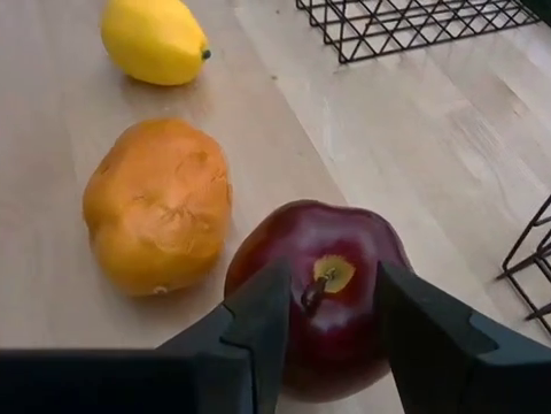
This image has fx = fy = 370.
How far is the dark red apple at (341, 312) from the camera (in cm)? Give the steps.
Actual size ≈ 6.0 cm
Opposite edges: (276, 210), (382, 376)
Apparent size = sqrt((382 - 276)^2 + (376 - 210)^2) = 197 px
Depth = focal length * actual size / apparent size = 370 * 6.0 / 197 = 11.3 cm
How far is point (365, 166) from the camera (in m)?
0.243
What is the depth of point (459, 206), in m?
0.238
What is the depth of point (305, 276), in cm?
10.7
